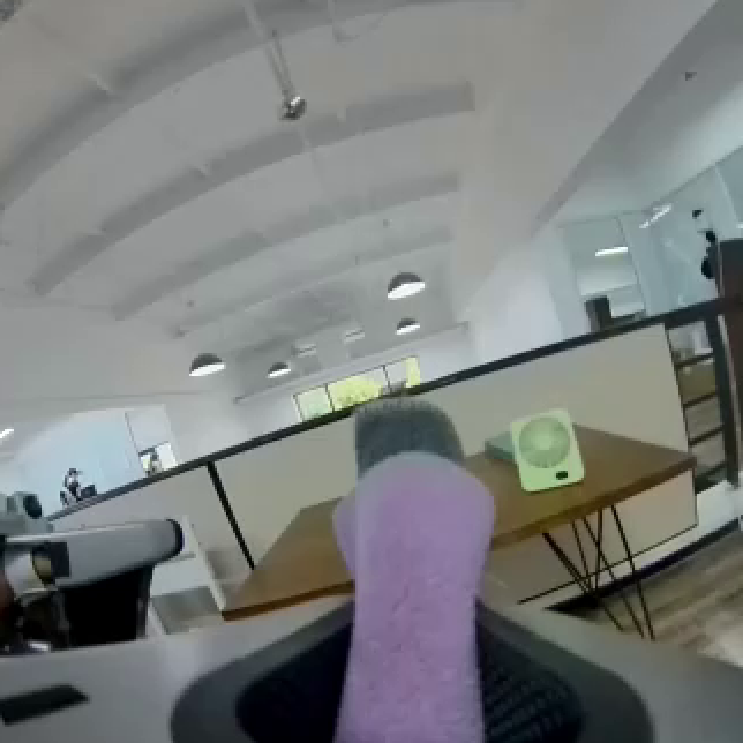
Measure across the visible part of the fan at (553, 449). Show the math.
Real span ≈ 14.4 cm
Endpoints: (513, 461), (577, 442)
Span in pixels = √((577 - 513)² + (461 - 442)²) = 67 px
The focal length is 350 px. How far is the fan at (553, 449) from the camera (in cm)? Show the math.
Distance = focal length · real span / span in pixels = 350 · 14.4 / 67 = 75.2 cm
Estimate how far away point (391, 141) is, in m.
3.236
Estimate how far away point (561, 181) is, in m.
2.208
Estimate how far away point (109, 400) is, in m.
4.063
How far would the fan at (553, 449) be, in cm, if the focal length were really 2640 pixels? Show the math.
Distance = focal length · real span / span in pixels = 2640 · 14.4 / 67 = 567.4 cm
